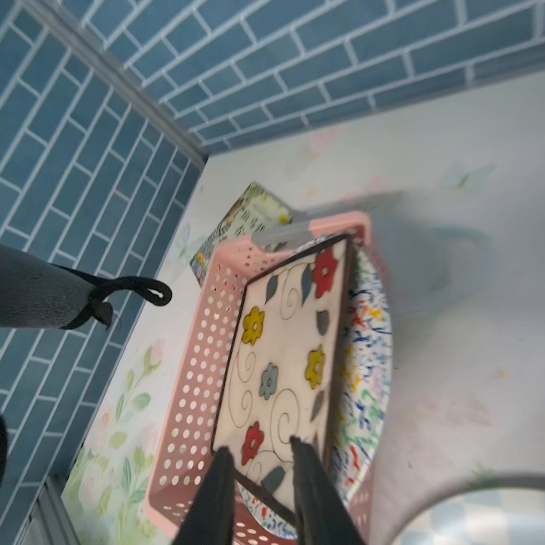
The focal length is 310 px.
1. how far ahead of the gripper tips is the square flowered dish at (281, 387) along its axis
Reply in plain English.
Approximately 159 mm.
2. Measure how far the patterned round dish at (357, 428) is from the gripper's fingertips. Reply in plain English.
Around 142 mm, I'd say.
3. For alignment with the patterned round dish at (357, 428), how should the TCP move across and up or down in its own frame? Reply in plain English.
The alignment correction needed for the patterned round dish at (357, 428) in the end effector's frame is 68 mm to the right and 91 mm down.
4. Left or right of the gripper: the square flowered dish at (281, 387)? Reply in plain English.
From what I can see, right.
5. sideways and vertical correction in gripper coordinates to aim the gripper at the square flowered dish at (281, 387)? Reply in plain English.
Go 22 mm to the right and 128 mm down.
